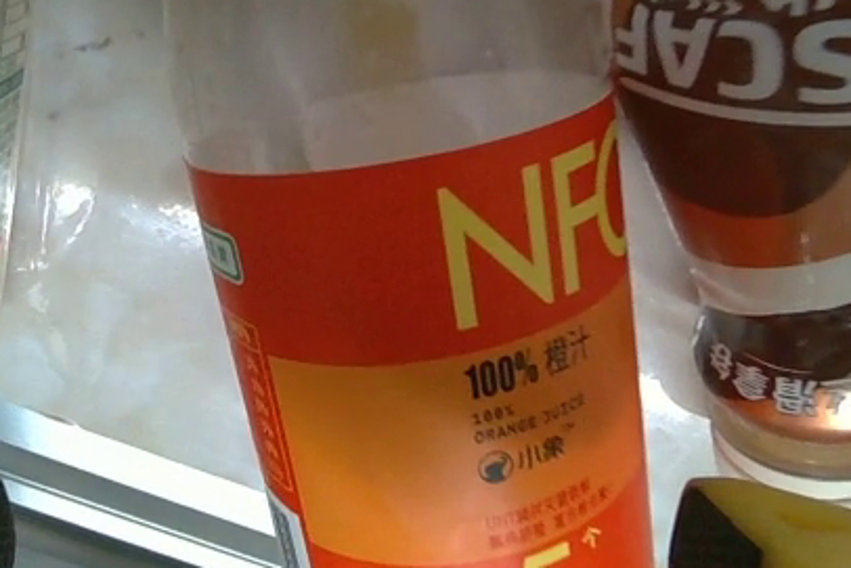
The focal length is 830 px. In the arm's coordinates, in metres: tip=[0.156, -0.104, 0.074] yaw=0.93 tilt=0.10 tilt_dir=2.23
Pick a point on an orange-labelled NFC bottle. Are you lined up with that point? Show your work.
Orange-labelled NFC bottle: pixel (409, 332)
Where the gripper would land: (339, 472)
Offset right in the image ≈ 0.008 m
Offset up in the image ≈ 0.020 m
Image right, in the arm's axes = (cos(yaw), sin(yaw)) = (cos(0.93), sin(0.93)) = (0.598, 0.802)
Image up, in the arm's axes = (-sin(yaw), cos(yaw)) = (-0.802, 0.598)
Move = offset right × image right + offset up × image up = 0.008 × (0.598, 0.802) + 0.020 × (-0.802, 0.598) = (-0.011, 0.018) m
Goal = tip + move = (0.156, -0.104) + (-0.011, 0.018) = (0.145, -0.086) m
Length of the move = √((-0.011)² + 0.018²) = 0.021 m
Lined up (within 0.02 m)? 0.021 ≥ 0.02, so no
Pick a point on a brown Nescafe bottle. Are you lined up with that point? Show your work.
Brown Nescafe bottle: pixel (808, 57)
Where the gripper would land: (339, 472)
Offset right in the image ≈ 0.050 m
Offset up in the image ≈ 0.050 m
Image right, in the arm's axes = (cos(yaw), sin(yaw)) = (cos(0.93), sin(0.93)) = (0.598, 0.802)
Image up, in the arm's axes = (-sin(yaw), cos(yaw)) = (-0.802, 0.598)
Move = offset right × image right + offset up × image up = 0.050 × (0.598, 0.802) + 0.050 × (-0.802, 0.598) = (-0.010, 0.070) m
Goal = tip + move = (0.156, -0.104) + (-0.010, 0.070) = (0.146, -0.034) m
Length of the move = √((-0.010)² + 0.070²) = 0.071 m
Lined up (within 0.02 m)? 0.071 ≥ 0.02, so no
